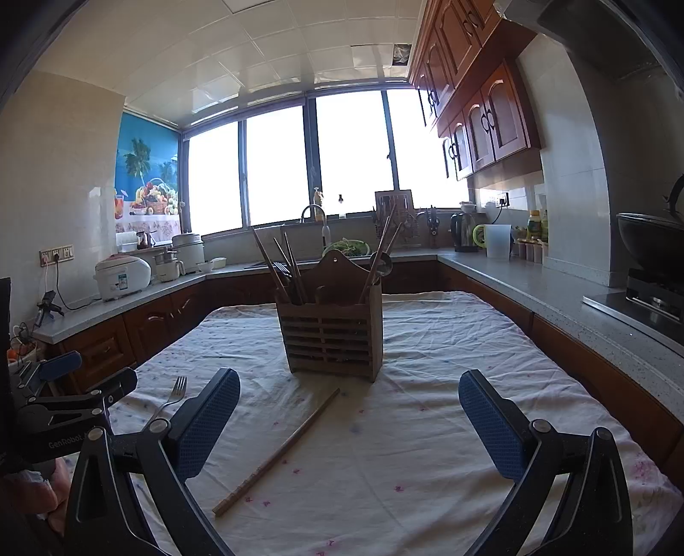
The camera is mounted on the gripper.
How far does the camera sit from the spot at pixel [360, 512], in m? 0.16 m
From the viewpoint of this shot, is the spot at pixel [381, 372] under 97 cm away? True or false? True
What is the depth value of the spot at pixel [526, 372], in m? 0.31 m
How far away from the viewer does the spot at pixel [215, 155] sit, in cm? 205 cm
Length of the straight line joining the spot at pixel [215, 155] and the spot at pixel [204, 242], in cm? 88 cm
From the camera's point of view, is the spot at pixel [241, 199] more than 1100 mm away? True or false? True
